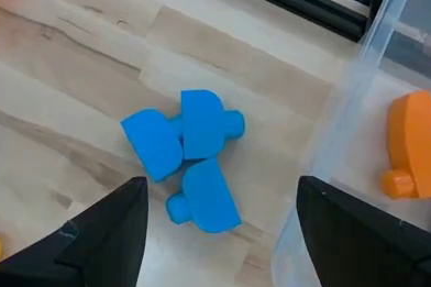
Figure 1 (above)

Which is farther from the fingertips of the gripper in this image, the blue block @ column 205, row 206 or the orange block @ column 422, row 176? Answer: the orange block
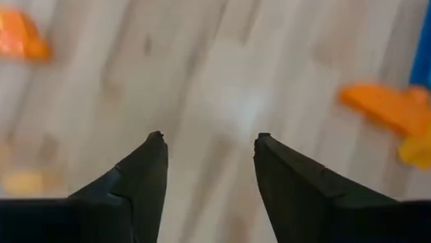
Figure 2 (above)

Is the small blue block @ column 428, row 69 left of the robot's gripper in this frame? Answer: no
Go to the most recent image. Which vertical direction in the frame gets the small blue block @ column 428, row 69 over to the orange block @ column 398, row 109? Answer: down
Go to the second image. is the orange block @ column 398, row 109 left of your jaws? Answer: no
